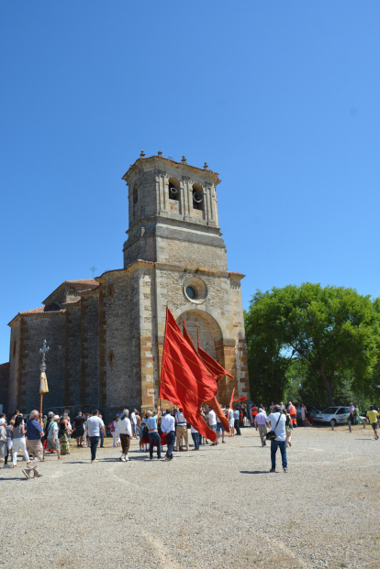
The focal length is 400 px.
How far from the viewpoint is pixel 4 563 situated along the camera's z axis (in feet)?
15.1

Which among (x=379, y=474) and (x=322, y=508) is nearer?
(x=322, y=508)

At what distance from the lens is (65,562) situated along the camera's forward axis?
4555 mm

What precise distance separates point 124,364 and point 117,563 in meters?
17.5

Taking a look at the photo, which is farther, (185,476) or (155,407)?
(155,407)

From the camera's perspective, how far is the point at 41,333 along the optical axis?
89.4 ft

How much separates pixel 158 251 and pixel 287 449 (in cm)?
1331

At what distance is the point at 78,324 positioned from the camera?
1081 inches

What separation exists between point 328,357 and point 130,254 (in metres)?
14.8

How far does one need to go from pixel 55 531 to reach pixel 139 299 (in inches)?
636

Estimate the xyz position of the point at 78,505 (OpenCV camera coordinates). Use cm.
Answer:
(-190, 377, 686)

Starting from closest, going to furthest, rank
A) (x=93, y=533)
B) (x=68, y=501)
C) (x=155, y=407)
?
(x=93, y=533) < (x=68, y=501) < (x=155, y=407)

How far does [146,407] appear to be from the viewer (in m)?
19.6

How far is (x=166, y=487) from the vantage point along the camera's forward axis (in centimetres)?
807

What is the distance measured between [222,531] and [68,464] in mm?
7961

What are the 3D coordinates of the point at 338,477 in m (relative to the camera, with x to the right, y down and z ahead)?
(3.13, 4.09, 8.49)

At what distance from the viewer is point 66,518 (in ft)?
20.2

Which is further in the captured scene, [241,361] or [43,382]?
[241,361]

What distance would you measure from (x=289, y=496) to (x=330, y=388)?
2267cm

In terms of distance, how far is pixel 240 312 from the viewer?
25031 millimetres

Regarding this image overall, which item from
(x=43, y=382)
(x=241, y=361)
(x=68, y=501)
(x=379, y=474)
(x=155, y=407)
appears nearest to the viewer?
(x=68, y=501)

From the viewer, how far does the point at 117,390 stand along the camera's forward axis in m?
21.6

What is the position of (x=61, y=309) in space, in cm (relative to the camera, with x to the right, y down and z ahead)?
(-961, 185, 3000)
